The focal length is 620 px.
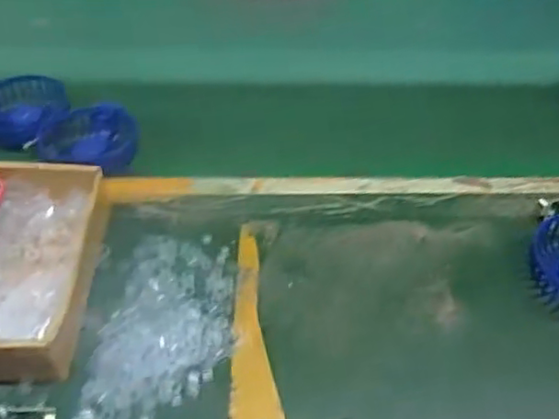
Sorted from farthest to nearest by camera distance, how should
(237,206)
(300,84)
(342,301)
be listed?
(300,84) → (237,206) → (342,301)

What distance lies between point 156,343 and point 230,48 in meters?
0.566

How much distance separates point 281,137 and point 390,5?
0.262 meters

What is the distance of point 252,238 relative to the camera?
0.538m

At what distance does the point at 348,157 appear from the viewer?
99.9cm

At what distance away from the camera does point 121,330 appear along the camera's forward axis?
1.542 ft

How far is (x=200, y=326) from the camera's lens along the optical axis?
1.565ft

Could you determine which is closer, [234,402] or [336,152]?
[234,402]

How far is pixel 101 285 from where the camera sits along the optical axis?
0.504m

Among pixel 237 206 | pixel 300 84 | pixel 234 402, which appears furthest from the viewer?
pixel 300 84

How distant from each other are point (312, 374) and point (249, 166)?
56.1cm

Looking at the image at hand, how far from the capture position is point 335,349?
485 mm

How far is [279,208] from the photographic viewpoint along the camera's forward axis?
1.847 feet

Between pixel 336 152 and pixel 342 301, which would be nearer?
pixel 342 301

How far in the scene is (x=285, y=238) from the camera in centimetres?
54.0

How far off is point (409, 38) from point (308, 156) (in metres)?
0.242

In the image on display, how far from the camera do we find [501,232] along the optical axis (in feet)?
1.803

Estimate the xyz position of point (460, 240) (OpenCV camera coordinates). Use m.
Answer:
(0.158, 0.027, 0.544)

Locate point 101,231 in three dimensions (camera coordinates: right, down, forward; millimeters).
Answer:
(-148, 18, 523)

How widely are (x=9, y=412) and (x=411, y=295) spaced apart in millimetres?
305

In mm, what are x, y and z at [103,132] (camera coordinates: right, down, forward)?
(-176, -77, 622)

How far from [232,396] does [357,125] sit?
61.5cm
